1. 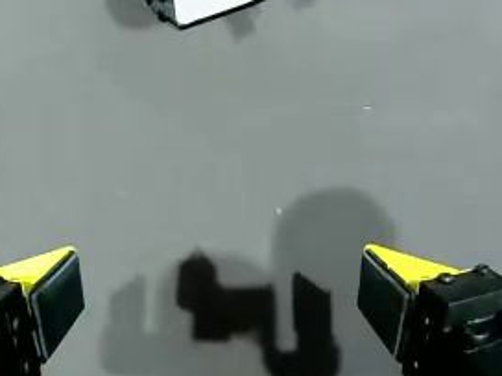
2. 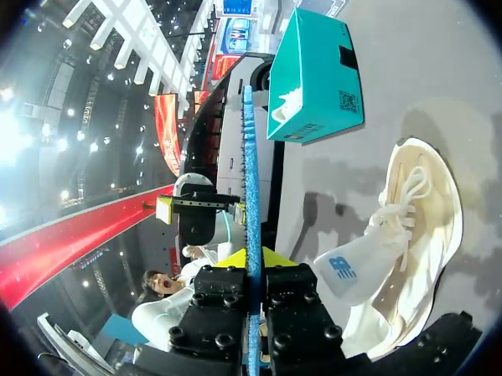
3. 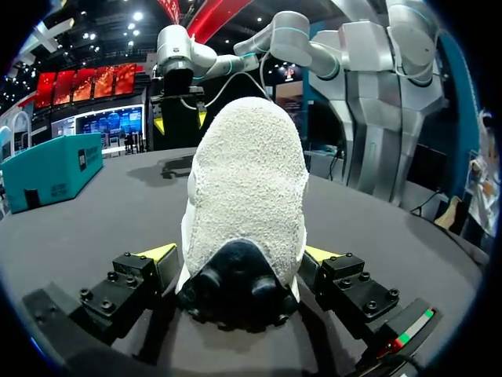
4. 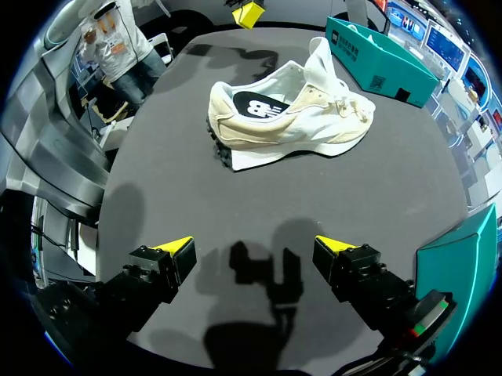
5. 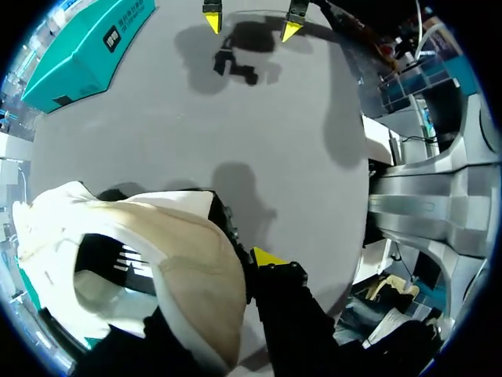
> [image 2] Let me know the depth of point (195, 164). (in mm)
Close to 2563 millimeters.
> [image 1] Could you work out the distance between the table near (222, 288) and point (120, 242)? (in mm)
Somewhere around 68 millimeters.
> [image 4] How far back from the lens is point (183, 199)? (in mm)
It's 237 millimeters away.
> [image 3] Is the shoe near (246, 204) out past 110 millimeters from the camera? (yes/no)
No
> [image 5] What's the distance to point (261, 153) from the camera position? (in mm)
I'd estimate 276 millimeters.
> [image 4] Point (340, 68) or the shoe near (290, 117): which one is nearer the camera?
the shoe near (290, 117)
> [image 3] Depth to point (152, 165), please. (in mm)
510 millimeters or so.
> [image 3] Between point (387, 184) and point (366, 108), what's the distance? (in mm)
311 millimeters or so.
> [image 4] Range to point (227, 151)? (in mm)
Roughly 230 millimeters.
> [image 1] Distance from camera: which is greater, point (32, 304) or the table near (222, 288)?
It's the table near (222, 288).
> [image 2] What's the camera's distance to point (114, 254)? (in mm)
It's 4216 millimeters away.
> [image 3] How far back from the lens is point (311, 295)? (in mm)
Roughly 105 millimeters from the viewpoint.
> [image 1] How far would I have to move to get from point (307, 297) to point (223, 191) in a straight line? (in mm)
Best guess: 81 millimeters.
